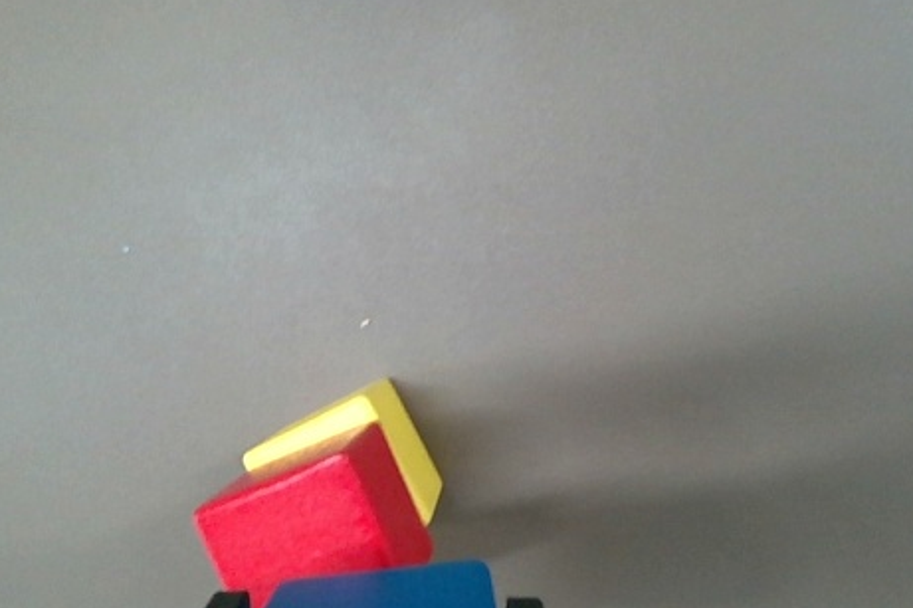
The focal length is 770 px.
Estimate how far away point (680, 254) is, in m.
0.286
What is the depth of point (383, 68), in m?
0.290
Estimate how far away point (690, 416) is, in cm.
29.2
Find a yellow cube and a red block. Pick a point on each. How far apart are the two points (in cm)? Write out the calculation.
Yellow cube: pixel (377, 405), depth ≈ 27.6 cm
Red block: pixel (333, 509), depth ≈ 20.7 cm
Difference in the image plane ≈ 2.5 cm
Depth difference = 27.6 - 20.7 = 6.9 cm
Total distance = √(difference in the image plane² + depth difference²) = √(2.5² + 6.9²) = 7.3 cm
